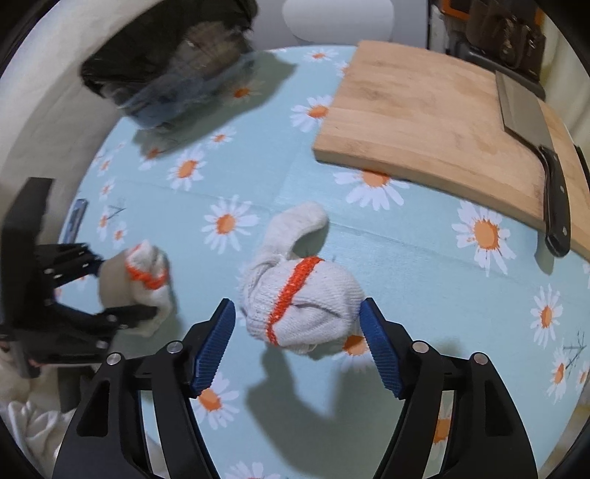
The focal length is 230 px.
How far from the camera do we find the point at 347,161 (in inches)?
6.76

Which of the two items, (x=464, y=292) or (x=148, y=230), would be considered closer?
(x=464, y=292)

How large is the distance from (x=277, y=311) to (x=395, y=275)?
84 mm

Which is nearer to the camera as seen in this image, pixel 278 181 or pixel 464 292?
pixel 464 292

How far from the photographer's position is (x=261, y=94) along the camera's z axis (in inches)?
9.58

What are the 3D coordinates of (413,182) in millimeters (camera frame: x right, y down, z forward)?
(95, -50, 160)

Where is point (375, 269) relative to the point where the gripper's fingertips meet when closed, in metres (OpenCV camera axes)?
(0.055, -0.020, 0.020)

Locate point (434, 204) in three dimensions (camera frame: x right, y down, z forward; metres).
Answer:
(0.109, -0.032, 0.150)

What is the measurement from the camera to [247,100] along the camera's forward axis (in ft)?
0.808

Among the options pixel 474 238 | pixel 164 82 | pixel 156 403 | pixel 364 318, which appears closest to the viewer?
pixel 156 403

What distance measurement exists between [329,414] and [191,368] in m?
0.114

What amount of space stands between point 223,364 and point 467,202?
23.4 centimetres

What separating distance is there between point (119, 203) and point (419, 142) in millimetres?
379

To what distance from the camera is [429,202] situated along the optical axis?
0.151 m

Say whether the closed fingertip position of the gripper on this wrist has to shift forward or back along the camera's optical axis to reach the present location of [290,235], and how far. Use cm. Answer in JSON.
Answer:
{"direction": "forward", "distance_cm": 2.1}

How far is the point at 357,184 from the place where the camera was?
0.171 meters

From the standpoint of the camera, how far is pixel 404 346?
0.074m

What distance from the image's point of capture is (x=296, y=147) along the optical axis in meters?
0.198

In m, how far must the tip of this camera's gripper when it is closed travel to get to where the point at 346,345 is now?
0.046

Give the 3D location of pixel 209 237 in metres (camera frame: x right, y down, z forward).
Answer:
(-0.075, -0.007, 0.192)

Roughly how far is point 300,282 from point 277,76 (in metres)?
0.286

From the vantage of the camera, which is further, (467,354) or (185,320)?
(185,320)

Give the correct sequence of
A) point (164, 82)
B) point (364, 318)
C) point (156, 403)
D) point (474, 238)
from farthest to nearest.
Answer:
point (164, 82)
point (474, 238)
point (364, 318)
point (156, 403)

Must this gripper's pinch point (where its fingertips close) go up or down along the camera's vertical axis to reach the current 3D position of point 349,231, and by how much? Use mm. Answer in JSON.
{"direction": "up", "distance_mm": 46}

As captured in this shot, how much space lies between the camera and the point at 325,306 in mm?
114

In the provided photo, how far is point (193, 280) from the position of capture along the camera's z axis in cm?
18.4

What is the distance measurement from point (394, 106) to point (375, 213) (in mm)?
111
